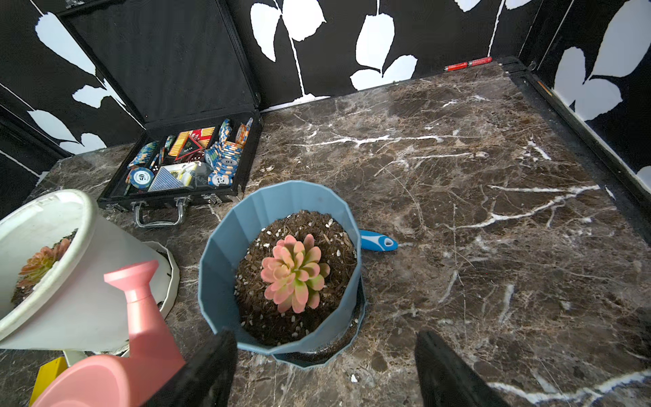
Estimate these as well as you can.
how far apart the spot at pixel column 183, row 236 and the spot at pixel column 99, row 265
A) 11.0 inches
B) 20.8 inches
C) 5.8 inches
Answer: C) 5.8 inches
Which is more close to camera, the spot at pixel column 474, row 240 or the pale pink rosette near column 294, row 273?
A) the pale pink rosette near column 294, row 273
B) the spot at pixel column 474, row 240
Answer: A) the pale pink rosette near column 294, row 273
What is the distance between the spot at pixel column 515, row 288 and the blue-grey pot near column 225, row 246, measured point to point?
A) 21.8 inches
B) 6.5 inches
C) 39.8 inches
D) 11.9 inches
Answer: D) 11.9 inches
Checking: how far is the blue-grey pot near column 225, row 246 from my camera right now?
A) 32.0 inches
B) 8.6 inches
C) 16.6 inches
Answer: B) 8.6 inches
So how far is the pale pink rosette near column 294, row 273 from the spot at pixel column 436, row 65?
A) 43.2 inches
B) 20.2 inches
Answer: B) 20.2 inches
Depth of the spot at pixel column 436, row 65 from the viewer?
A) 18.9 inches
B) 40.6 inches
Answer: A) 18.9 inches
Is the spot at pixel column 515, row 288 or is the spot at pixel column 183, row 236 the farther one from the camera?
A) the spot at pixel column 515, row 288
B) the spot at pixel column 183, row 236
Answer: B) the spot at pixel column 183, row 236
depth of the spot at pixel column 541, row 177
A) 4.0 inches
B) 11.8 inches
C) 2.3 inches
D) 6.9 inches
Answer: B) 11.8 inches
